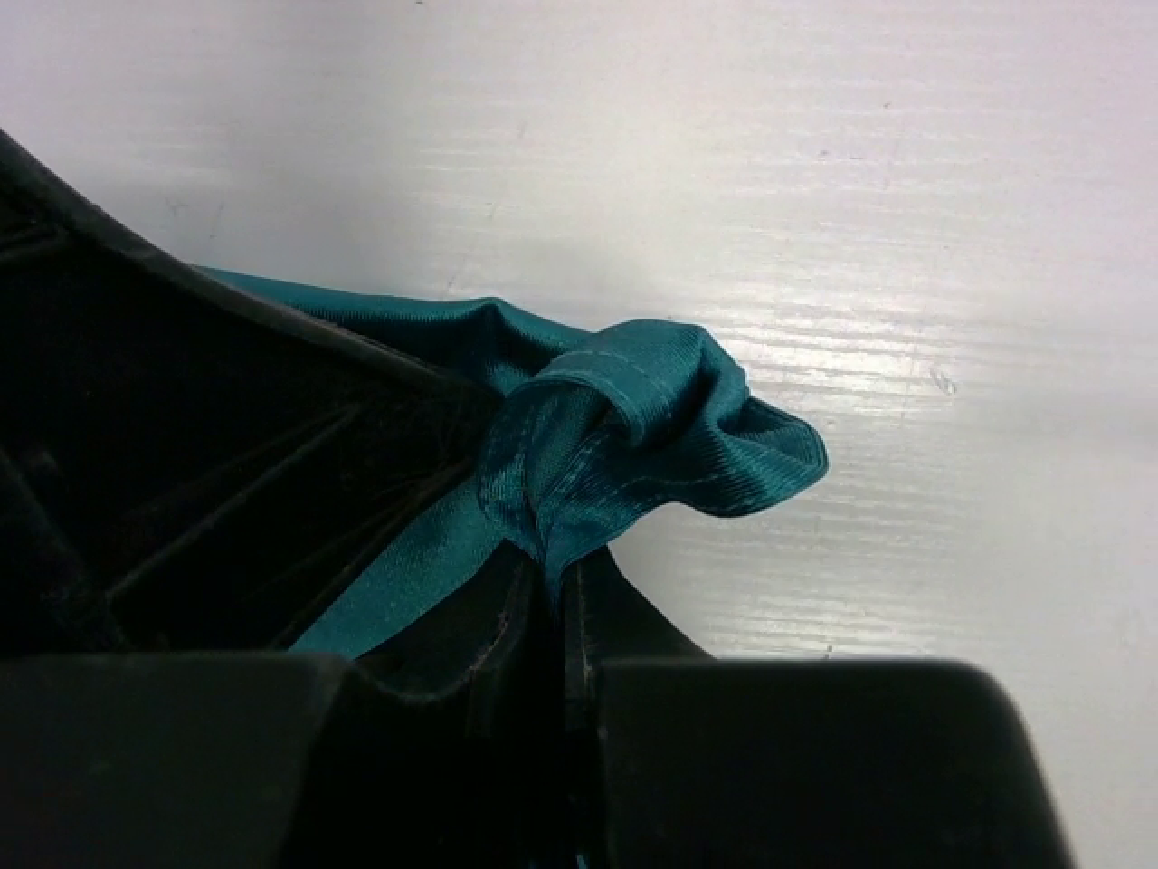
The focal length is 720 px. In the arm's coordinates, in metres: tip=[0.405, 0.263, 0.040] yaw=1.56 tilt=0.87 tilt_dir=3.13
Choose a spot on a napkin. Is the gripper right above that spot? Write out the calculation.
Napkin: pixel (634, 426)
Where the gripper would land: (559, 525)
Gap right in the image ≈ 0.013 m
Gap up in the image ≈ 0.021 m
Image right, in the arm's axes = (cos(yaw), sin(yaw)) = (cos(1.56), sin(1.56)) = (0.011, 1.000)
Image up, in the arm's axes = (-sin(yaw), cos(yaw)) = (-1.000, 0.011)
Move = gap right × image right + gap up × image up = 0.013 × (0.011, 1.000) + 0.021 × (-1.000, 0.011) = (-0.021, 0.013) m
Target = tip + move = (0.405, 0.263) + (-0.021, 0.013) = (0.384, 0.276) m
Distance to move = √((-0.021)² + 0.013²) = 0.025 m
Lined up (within 0.02 m)? 0.025 ≥ 0.02, so no
